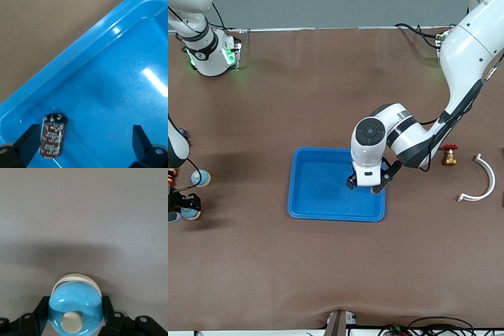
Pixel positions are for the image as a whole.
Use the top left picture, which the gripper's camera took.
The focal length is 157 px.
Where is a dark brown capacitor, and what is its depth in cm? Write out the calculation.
Position in the image: (53, 136)
Edges: (48, 158), (56, 113)
Apparent size = √((56 − 48)² + (158 − 113)²) = 46 px
Real size ≈ 5.3 cm
Depth = focal length × real size / apparent size = 157 × 5.3 / 46 = 18.1 cm
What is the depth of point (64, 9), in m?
0.19
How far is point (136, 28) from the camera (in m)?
0.18
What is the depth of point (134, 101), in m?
0.20
